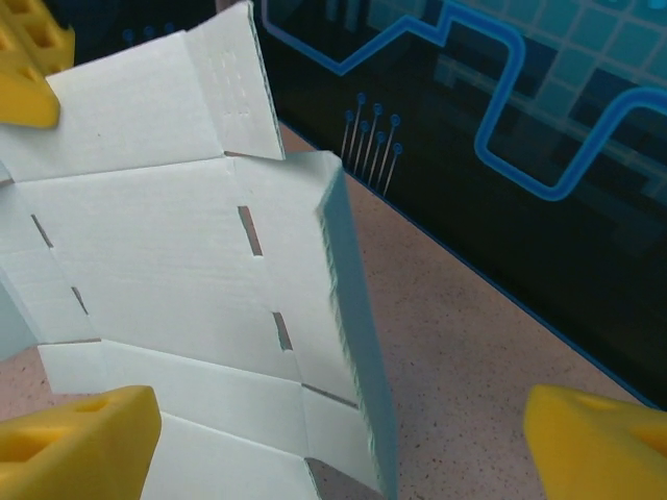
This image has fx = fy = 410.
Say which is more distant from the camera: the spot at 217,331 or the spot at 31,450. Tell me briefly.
I'd go with the spot at 217,331.
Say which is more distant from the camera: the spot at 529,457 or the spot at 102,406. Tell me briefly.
I'd go with the spot at 529,457.
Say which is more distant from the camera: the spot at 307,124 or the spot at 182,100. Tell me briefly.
I'd go with the spot at 307,124.
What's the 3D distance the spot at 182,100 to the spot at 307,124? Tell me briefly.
They're about 669mm apart.
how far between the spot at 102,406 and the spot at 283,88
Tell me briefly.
Around 782mm.
